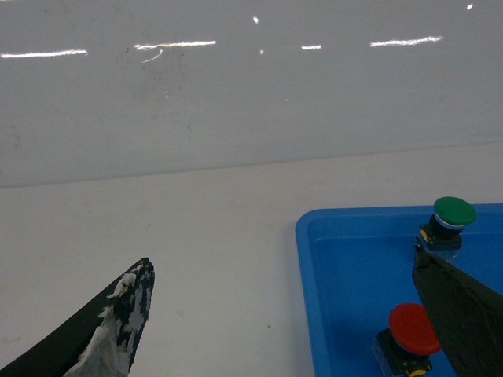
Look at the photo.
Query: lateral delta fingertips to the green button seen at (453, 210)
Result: Best guess: 184 millimeters to the right.
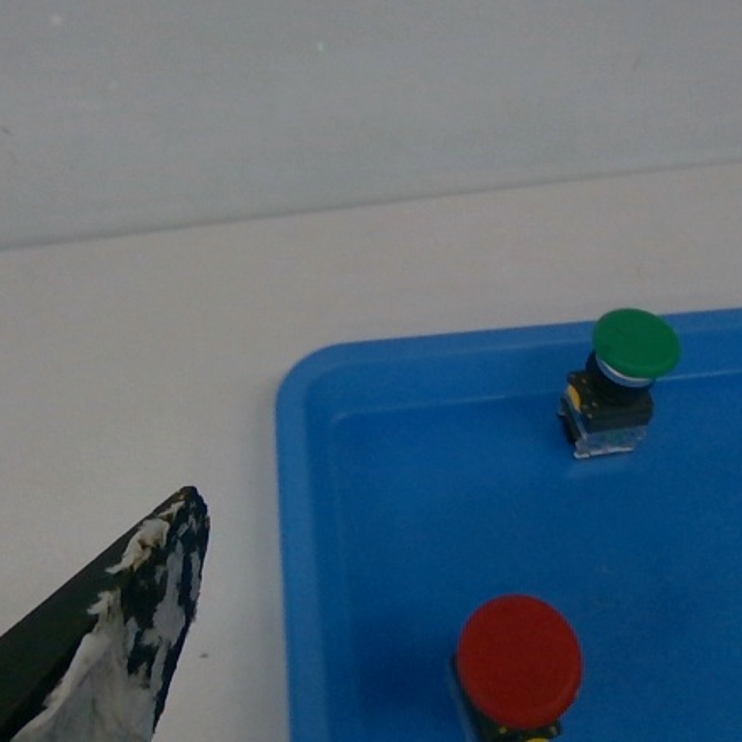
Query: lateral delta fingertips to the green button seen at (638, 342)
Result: Best guess: 79 millimeters to the right.
